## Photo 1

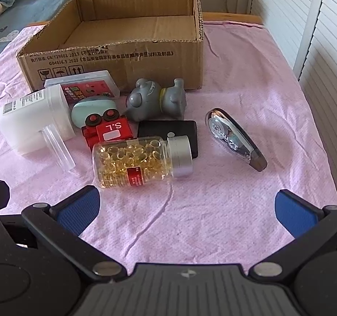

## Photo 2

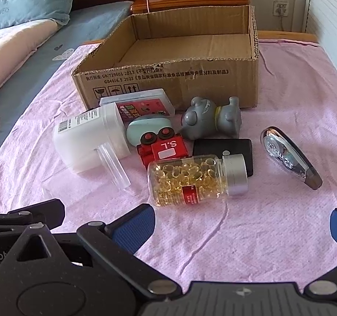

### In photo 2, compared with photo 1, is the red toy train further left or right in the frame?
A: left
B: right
B

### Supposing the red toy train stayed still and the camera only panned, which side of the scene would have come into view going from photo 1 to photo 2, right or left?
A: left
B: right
A

